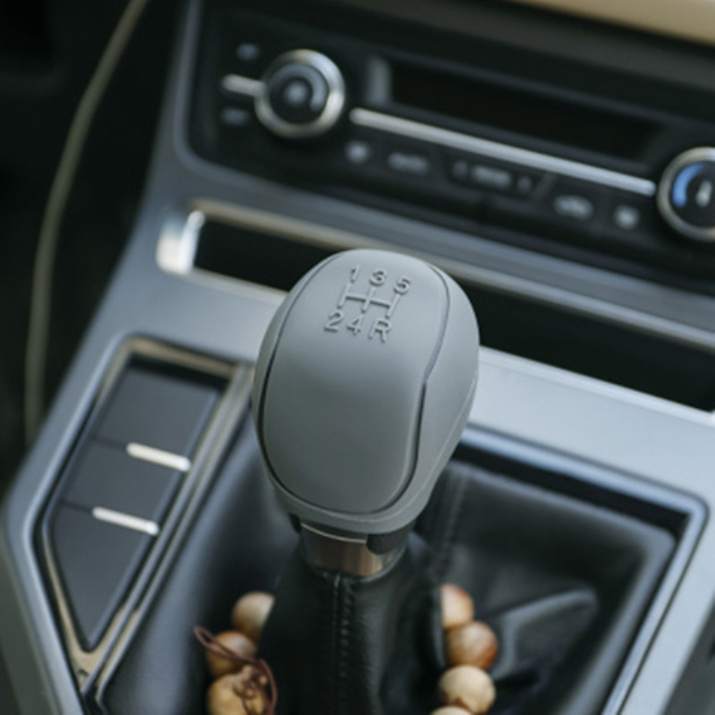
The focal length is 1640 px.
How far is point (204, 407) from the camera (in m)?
0.70
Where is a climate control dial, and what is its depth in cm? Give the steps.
Pixel: (301, 94)
Opposite edges: (268, 128), (332, 61)
Size in pixels = √((332 - 268)² + (128 - 61)²) = 93 px
Real size ≈ 4.1 cm
Depth = focal length · real size / size in pixels = 1640 · 4.1 / 93 = 72.3 cm
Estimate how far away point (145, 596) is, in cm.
66.0
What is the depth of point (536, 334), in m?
0.72
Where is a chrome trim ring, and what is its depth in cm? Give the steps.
Pixel: (329, 102)
Opposite edges: (267, 128), (335, 64)
Size in pixels = √((335 - 267)² + (128 - 64)²) = 93 px
Real size ≈ 4.1 cm
Depth = focal length · real size / size in pixels = 1640 · 4.1 / 93 = 72.3 cm
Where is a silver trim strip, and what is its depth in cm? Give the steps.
Pixel: (499, 152)
Opposite edges: (350, 113), (654, 188)
Size in pixels = √((654 - 350)² + (188 - 113)²) = 313 px
Real size ≈ 13.6 cm
Depth = focal length · real size / size in pixels = 1640 · 13.6 / 313 = 71.3 cm
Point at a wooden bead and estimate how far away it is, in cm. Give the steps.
Pixel: (471, 645)
Opposite edges: (444, 644), (498, 647)
Size in pixels = √((498 - 444)² + (647 - 644)²) = 54 px
Real size ≈ 2.1 cm
Depth = focal length · real size / size in pixels = 1640 · 2.1 / 54 = 63.8 cm
